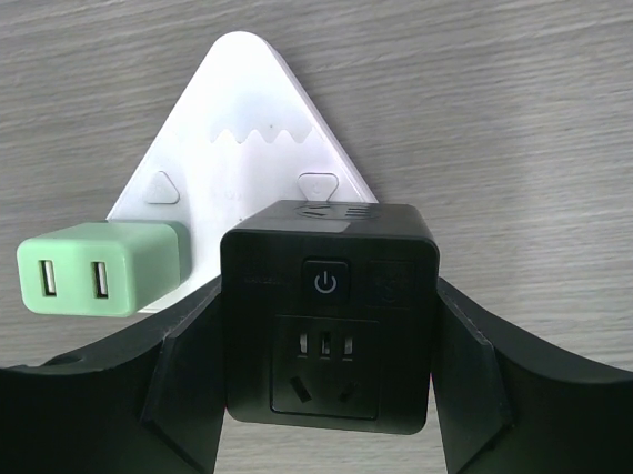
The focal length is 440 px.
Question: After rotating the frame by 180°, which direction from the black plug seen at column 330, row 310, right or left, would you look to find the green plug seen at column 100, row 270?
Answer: Right

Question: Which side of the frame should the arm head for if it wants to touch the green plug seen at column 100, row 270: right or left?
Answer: Left

